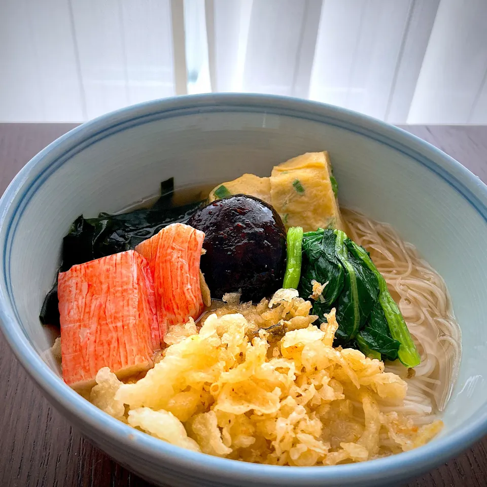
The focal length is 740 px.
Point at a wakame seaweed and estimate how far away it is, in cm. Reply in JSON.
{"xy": [113, 237], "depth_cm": 25.6}
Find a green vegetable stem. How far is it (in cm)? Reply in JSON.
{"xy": [390, 312], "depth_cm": 24.0}
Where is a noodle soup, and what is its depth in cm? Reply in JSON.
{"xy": [256, 322], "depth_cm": 22.5}
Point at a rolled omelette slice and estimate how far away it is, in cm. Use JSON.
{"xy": [294, 192], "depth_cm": 26.6}
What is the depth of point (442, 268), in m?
0.254
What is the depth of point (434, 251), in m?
0.259
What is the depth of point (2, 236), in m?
0.205
